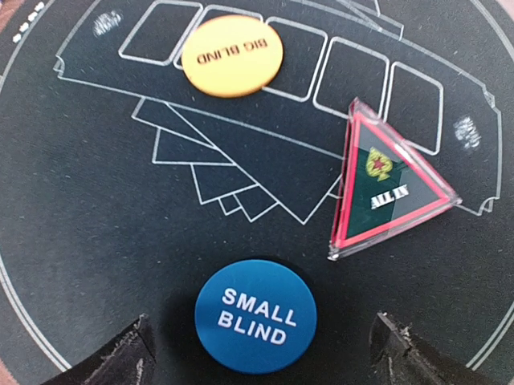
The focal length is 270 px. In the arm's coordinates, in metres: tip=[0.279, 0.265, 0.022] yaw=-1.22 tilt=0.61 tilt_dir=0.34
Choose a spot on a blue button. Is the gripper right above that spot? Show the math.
Blue button: pixel (255, 314)
Spot straight below the gripper: (265, 332)
Gap right in the image ≈ -0.004 m
Gap up in the image ≈ 0.007 m
Image right, in the arm's axes = (cos(yaw), sin(yaw)) = (cos(-1.22), sin(-1.22)) = (0.344, -0.939)
Image up, in the arm's axes = (-sin(yaw), cos(yaw)) = (0.939, 0.344)
Move = gap right · image right + gap up · image up = -0.004 · (0.344, -0.939) + 0.007 · (0.939, 0.344) = (0.005, 0.006) m
New position = tip + move = (0.279, 0.265) + (0.005, 0.006) = (0.284, 0.271) m
Length of the move = √(0.005² + 0.006²) = 0.008 m
Lined up (within 0.02 m)? 0.008 < 0.02, so yes
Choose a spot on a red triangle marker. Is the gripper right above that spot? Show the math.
Red triangle marker: pixel (391, 192)
Spot straight below the gripper: (265, 332)
Gap right in the image ≈ 0.054 m
Gap up in the image ≈ 0.055 m
Image right, in the arm's axes = (cos(yaw), sin(yaw)) = (cos(-1.22), sin(-1.22)) = (0.344, -0.939)
Image up, in the arm's axes = (-sin(yaw), cos(yaw)) = (0.939, 0.344)
Move = gap right · image right + gap up · image up = 0.054 · (0.344, -0.939) + 0.055 · (0.939, 0.344) = (0.070, -0.032) m
New position = tip + move = (0.279, 0.265) + (0.070, -0.032) = (0.349, 0.233) m
Length of the move = √(0.070² + (-0.032)²) = 0.077 m
Lined up (within 0.02 m)? 0.077 ≥ 0.02, so no
